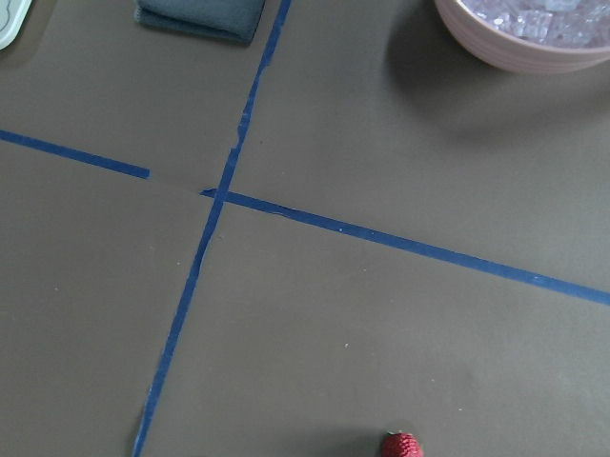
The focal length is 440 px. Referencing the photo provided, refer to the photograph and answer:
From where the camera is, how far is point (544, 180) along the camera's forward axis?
1.228ft

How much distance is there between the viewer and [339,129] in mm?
400

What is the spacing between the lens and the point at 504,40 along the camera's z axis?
31.1 centimetres

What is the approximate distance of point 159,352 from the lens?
379 mm

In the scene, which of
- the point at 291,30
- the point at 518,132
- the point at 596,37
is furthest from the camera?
the point at 291,30

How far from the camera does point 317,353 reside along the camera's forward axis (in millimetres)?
366

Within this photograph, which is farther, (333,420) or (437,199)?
(437,199)

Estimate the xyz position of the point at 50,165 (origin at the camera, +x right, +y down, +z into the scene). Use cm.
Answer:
(-24.5, -5.9, 42.2)

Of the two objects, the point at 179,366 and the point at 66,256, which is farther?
the point at 66,256

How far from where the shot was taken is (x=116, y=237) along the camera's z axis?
0.40m

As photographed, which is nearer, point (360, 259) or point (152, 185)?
point (360, 259)

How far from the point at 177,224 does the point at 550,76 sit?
35.8cm

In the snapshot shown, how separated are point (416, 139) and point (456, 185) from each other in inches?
2.11

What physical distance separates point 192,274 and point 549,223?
1.009 ft

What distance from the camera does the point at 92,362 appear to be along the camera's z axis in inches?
15.06

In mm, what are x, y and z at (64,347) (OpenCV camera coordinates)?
(-213, 107, 387)

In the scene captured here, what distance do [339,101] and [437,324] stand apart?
0.703 ft

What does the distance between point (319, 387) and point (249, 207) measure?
16.6cm

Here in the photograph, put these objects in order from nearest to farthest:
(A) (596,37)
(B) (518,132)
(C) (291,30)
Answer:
(A) (596,37)
(B) (518,132)
(C) (291,30)

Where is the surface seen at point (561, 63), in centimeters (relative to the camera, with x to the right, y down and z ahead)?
(18.2, -11.7, 31.3)

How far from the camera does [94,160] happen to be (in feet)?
1.37

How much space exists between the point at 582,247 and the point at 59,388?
459 millimetres

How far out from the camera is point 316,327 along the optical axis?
0.37 metres
